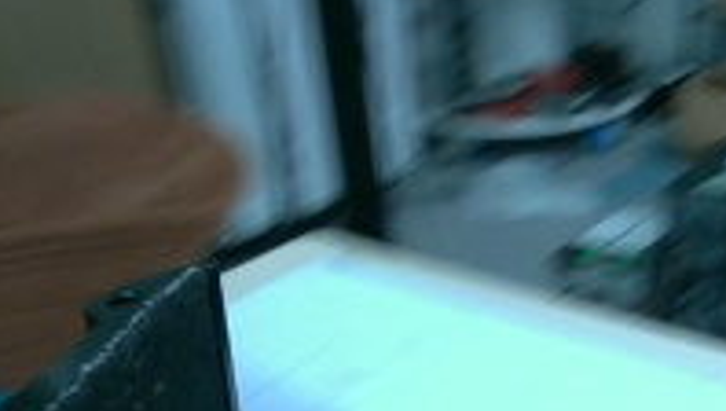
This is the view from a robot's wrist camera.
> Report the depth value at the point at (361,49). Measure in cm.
155.5 centimetres from the camera.
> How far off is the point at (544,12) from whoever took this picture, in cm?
Roughly 322.1 centimetres from the viewpoint.
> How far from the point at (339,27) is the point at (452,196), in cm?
It comes to 140.9 centimetres.
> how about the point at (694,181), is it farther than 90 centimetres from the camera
Yes
